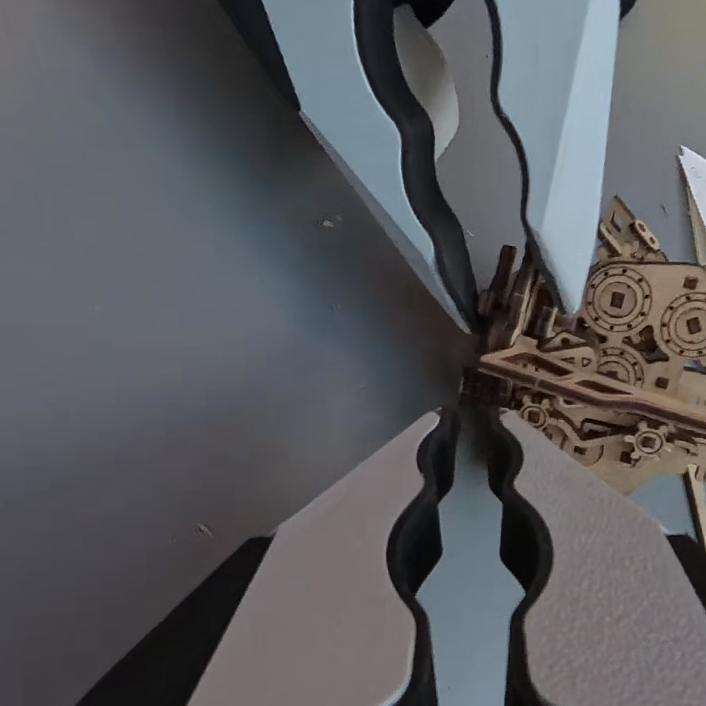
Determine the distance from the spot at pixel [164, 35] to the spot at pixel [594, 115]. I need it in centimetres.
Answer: 12.2 centimetres.
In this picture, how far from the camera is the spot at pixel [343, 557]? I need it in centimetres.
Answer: 9.0 centimetres.
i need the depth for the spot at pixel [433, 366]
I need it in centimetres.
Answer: 19.6 centimetres.
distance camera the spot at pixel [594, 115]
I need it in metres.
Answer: 0.131 metres.
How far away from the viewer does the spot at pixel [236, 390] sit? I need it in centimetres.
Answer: 16.8 centimetres.
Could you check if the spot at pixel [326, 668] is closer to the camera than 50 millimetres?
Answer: No.
